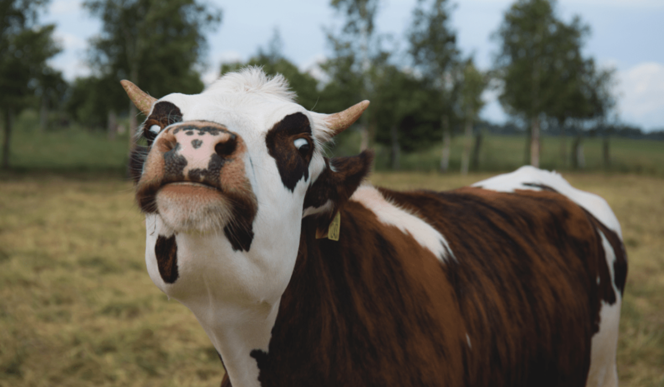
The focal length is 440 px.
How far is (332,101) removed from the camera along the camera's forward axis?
83.4 ft

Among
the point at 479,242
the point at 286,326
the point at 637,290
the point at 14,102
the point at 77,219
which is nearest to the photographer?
the point at 286,326

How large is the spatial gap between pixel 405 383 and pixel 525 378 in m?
1.03

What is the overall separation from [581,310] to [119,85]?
70.0ft

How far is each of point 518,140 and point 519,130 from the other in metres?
34.0

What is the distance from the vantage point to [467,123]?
2941 cm

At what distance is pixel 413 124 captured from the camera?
115ft

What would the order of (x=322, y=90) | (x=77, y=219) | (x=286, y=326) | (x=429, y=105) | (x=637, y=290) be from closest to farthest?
1. (x=286, y=326)
2. (x=637, y=290)
3. (x=77, y=219)
4. (x=322, y=90)
5. (x=429, y=105)

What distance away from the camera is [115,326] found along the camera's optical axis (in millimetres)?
4648

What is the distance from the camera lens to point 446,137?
95.3 feet

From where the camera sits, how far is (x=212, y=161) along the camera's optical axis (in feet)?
3.90

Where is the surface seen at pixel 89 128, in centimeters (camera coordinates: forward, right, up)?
(6128, -3391, 913)

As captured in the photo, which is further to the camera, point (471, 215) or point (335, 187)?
point (471, 215)

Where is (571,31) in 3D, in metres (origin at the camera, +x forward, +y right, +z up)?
(31.39, 17.17, 11.61)

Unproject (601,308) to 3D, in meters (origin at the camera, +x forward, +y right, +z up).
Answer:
(2.93, 1.80, -0.77)

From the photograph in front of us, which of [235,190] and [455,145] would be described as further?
[455,145]

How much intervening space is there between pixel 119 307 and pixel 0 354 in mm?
1305

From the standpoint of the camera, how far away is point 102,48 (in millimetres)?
20484

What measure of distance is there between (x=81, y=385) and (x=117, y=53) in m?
20.2

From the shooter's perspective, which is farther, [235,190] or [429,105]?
[429,105]

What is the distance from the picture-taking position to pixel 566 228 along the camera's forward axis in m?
2.92

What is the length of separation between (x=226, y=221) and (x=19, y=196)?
13509mm

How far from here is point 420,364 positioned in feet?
5.80
